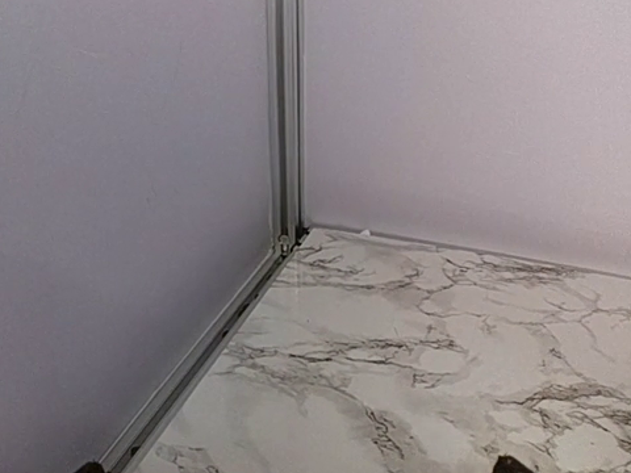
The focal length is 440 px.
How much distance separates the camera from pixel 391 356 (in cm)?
31.2

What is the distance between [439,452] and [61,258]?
24.8cm

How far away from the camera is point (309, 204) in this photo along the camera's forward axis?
0.54 metres

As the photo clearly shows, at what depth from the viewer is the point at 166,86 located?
0.979 feet

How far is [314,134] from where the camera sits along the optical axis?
505mm

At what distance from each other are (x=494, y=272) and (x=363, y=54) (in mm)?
264

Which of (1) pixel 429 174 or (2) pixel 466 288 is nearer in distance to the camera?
(2) pixel 466 288

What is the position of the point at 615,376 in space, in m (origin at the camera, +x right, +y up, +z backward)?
(0.235, -0.105, -0.280)

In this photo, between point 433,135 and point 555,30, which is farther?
point 433,135

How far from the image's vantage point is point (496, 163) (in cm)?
45.0

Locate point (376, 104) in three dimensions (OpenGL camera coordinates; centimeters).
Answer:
(6.7, 14.4, -46.7)

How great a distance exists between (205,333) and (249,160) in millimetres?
179

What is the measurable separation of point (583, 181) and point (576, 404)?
263 millimetres

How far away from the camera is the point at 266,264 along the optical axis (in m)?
0.51

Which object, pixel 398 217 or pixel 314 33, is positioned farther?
pixel 398 217

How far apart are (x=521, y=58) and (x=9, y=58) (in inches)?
17.04

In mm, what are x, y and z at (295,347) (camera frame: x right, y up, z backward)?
(-15, -82, -321)

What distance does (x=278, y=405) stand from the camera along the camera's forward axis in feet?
0.88

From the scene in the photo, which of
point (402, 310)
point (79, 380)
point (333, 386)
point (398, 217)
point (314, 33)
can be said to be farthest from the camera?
point (398, 217)

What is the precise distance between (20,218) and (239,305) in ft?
0.88

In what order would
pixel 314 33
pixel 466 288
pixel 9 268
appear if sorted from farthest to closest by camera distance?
pixel 314 33 > pixel 466 288 > pixel 9 268

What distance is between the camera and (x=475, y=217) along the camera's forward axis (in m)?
0.48

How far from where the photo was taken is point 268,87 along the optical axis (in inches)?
18.46
